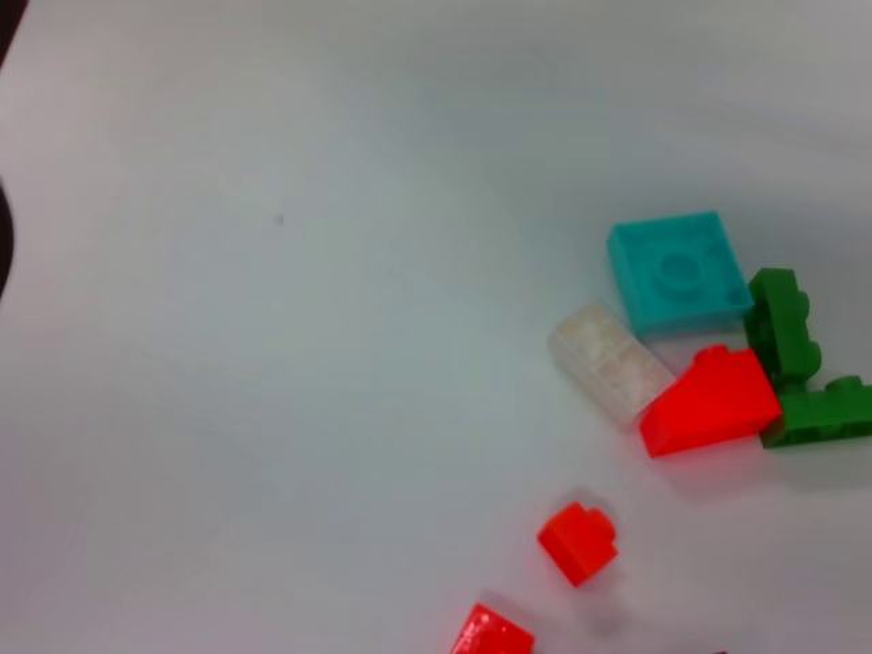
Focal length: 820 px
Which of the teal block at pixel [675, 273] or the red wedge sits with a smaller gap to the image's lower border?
the red wedge
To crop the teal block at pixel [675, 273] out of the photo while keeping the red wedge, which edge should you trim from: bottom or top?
top
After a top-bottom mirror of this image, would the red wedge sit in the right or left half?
right
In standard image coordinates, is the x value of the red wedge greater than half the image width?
yes
